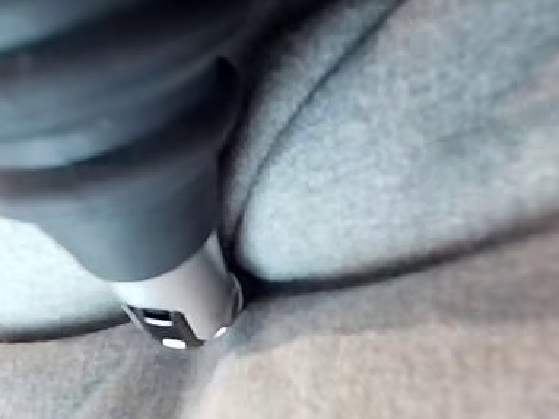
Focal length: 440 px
Estimate how far from the lens the cushion at (479, 235) is.
81 millimeters.
distance camera the spot at (25, 152)
It's about 63 millimeters away.
Based on this photo, what's the distance between the cushion at (479, 235) and the spot at (488, 56)?
Roughly 30 millimeters.
How far back from the lens is the spot at (266, 253)?
Approximately 86 millimeters.
What is the distance between the camera and the spot at (488, 56)?
Roughly 77 millimeters.
What's the distance from my viewpoint to the spot at (381, 343)?
The spot at (381, 343) sits about 80 millimeters away.
